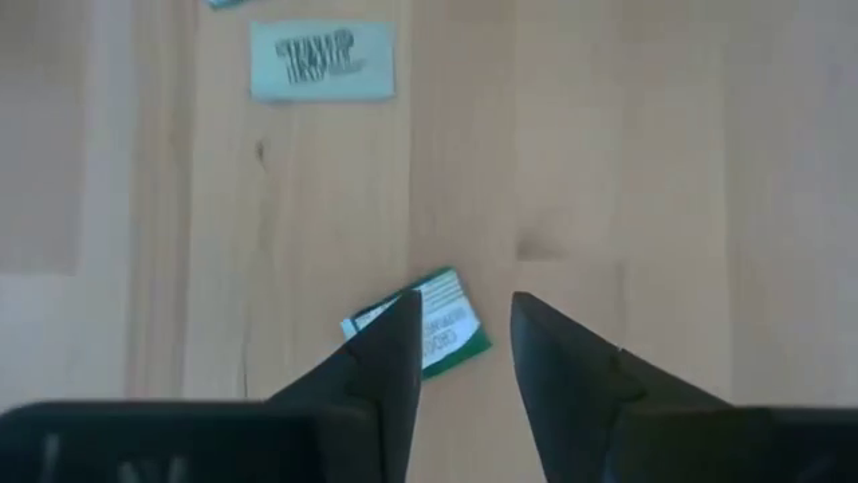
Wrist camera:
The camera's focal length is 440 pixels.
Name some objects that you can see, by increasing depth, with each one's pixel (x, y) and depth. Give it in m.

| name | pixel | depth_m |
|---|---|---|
| green and white packet | [453, 334] | 0.180 |
| light blue packet | [290, 59] | 0.188 |

